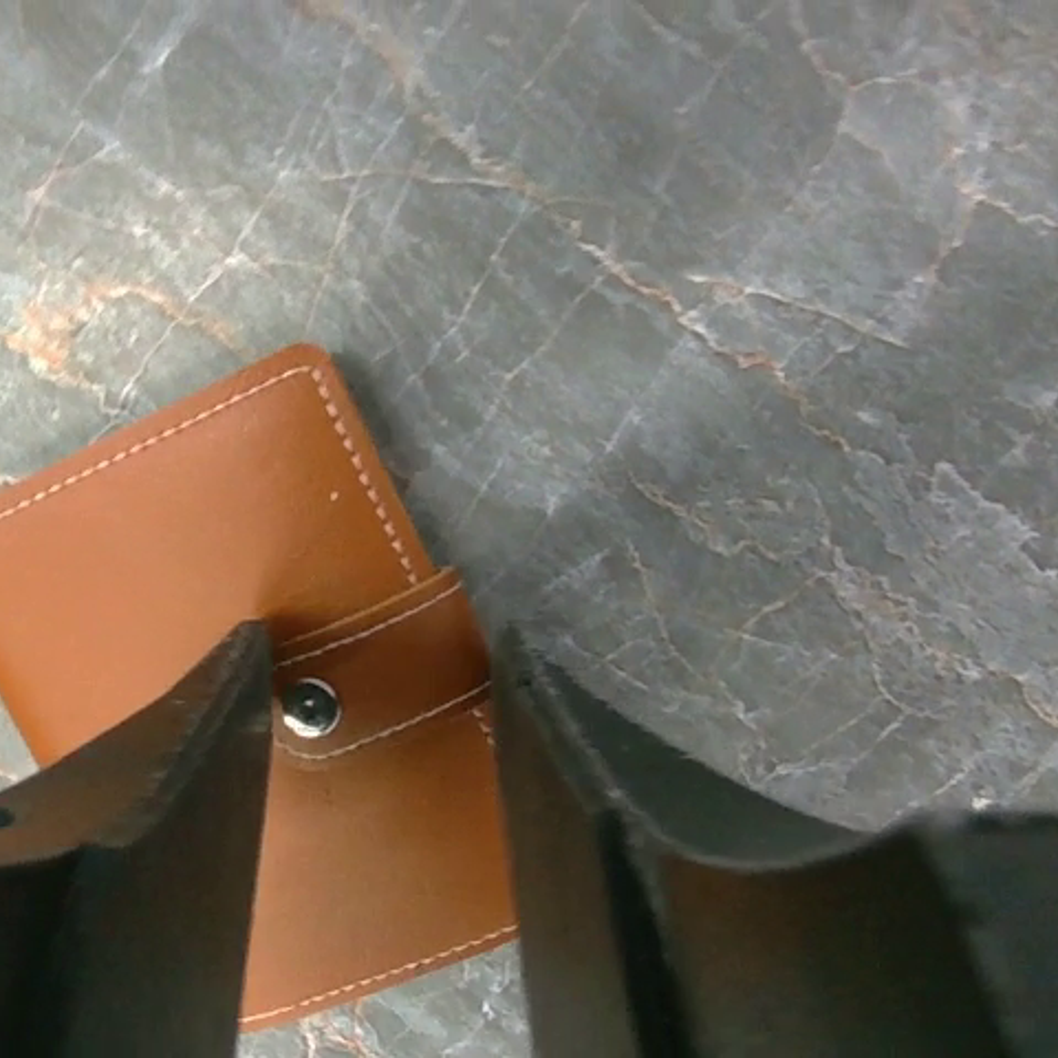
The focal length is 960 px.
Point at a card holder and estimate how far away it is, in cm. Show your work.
Pixel: (219, 519)
Endpoints: (118, 432), (410, 976)
Span in the image = sqrt((410 - 118)^2 + (976 - 432)^2) = 617 px
True span ≈ 10.2 cm
Depth = focal length * true span / span in the image = 960 * 10.2 / 617 = 15.9 cm
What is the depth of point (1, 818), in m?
0.075
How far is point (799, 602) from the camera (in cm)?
16.1
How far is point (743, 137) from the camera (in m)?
0.147
